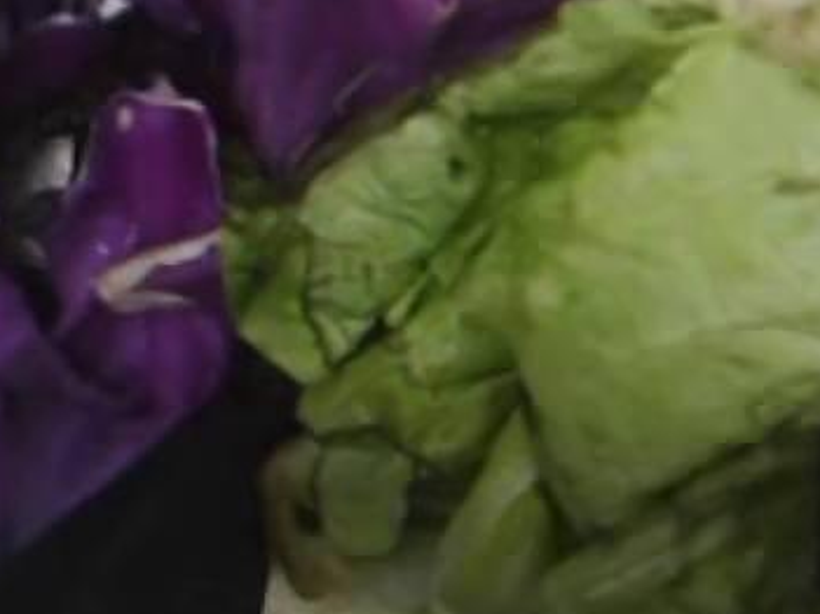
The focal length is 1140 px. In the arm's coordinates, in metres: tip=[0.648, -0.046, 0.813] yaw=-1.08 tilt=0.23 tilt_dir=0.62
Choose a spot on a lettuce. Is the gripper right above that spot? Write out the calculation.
Lettuce: pixel (680, 265)
Spot straight below the gripper: (543, 498)
Error right in the image ≈ 0.012 m
Error up in the image ≈ 0.027 m
Image right, in the arm's axes = (cos(yaw), sin(yaw)) = (cos(-1.08), sin(-1.08)) = (0.471, -0.882)
Image up, in the arm's axes = (-sin(yaw), cos(yaw)) = (0.882, 0.471)
Move = error right · image right + error up · image up = 0.012 · (0.471, -0.882) + 0.027 · (0.882, 0.471) = (0.029, 0.002) m
Goal = tip + move = (0.648, -0.046) + (0.029, 0.002) = (0.677, -0.044) m
Distance to move = √(0.029² + 0.002²) = 0.029 m
Lined up (within 0.02 m)? 0.029 ≥ 0.02, so no
